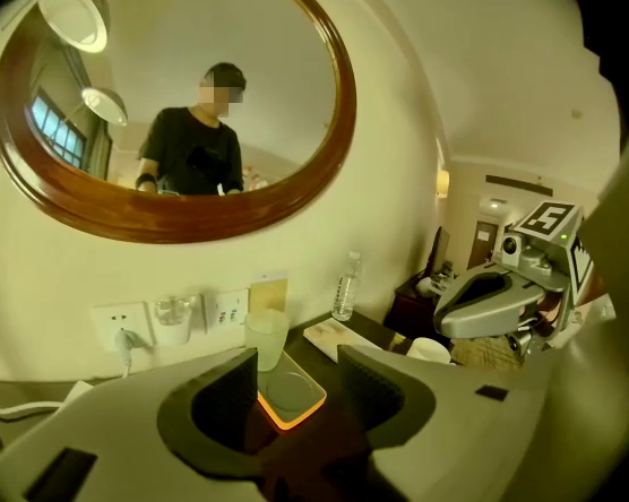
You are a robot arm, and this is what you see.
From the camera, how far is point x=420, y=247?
1582 mm

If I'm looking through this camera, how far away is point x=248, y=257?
318 mm

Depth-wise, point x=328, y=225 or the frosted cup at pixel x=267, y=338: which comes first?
the frosted cup at pixel x=267, y=338

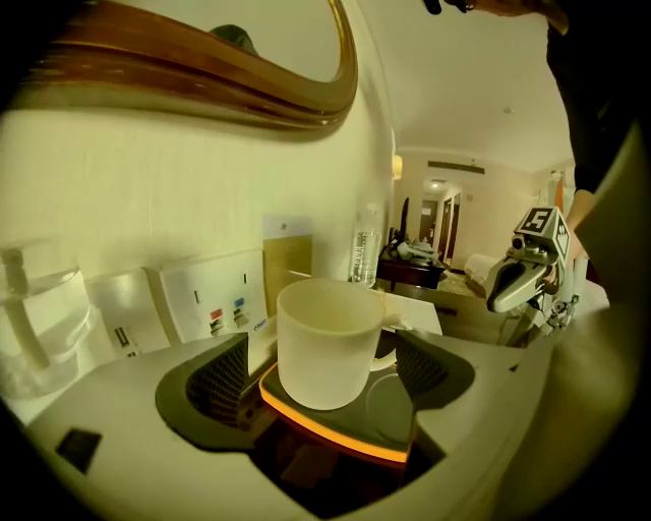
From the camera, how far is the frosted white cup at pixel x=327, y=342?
82 mm

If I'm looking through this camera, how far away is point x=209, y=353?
64 mm

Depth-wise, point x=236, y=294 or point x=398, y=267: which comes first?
point x=236, y=294

